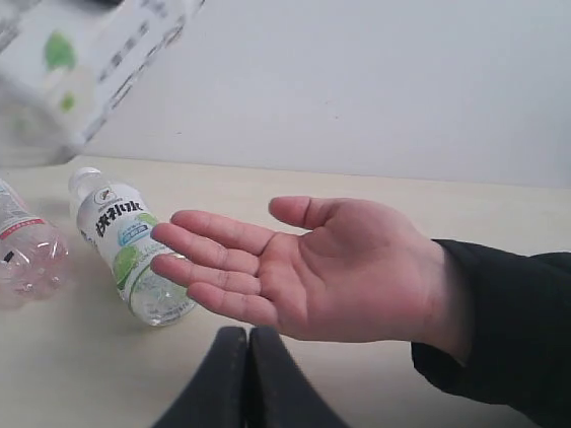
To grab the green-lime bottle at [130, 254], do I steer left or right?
left
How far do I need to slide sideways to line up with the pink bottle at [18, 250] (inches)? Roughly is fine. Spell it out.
seven inches left
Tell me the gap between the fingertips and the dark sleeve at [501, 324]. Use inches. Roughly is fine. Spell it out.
seven inches
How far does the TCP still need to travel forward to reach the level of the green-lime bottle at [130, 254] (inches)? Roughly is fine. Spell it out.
ten inches
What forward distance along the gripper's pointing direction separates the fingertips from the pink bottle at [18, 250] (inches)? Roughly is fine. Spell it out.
ten inches
